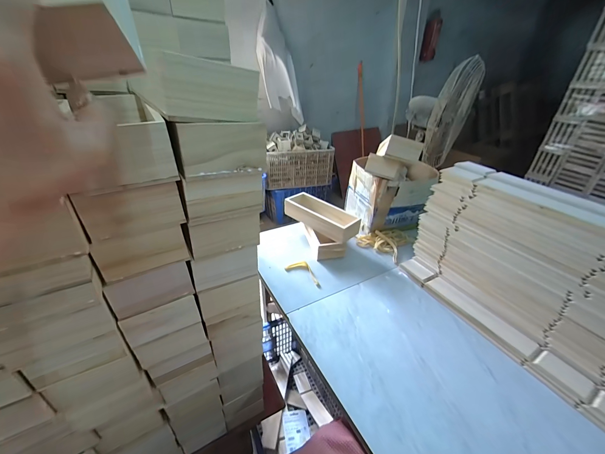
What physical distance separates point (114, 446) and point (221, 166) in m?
0.549

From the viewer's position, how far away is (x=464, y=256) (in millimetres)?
719

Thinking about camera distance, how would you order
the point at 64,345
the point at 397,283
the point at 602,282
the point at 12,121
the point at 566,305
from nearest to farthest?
1. the point at 12,121
2. the point at 64,345
3. the point at 602,282
4. the point at 566,305
5. the point at 397,283

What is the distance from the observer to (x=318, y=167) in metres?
2.192

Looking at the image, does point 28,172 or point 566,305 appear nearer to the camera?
point 28,172

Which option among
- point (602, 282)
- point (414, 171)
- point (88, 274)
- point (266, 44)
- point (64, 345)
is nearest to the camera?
point (88, 274)

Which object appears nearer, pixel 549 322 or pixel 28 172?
pixel 28 172

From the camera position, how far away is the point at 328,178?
7.377 feet

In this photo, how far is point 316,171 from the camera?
2.199m

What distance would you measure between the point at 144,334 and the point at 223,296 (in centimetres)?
12.2

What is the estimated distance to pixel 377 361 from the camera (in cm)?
60.3

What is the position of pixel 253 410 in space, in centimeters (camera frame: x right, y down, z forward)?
(-12.7, 47.3, 68.6)

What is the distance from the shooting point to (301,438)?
3.395 feet

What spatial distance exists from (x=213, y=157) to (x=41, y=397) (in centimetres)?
38.8

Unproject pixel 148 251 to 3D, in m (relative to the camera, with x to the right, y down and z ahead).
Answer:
(-0.198, 0.032, 0.343)

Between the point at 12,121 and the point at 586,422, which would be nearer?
the point at 12,121

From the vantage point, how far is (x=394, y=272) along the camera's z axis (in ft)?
2.820

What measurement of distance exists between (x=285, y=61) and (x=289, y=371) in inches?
86.63

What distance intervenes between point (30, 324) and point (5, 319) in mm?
24

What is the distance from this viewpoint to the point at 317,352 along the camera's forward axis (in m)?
0.615

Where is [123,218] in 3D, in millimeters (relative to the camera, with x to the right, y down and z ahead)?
(-204, -9, 304)

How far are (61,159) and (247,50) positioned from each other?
7.739ft

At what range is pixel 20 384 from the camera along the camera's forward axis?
0.321 metres
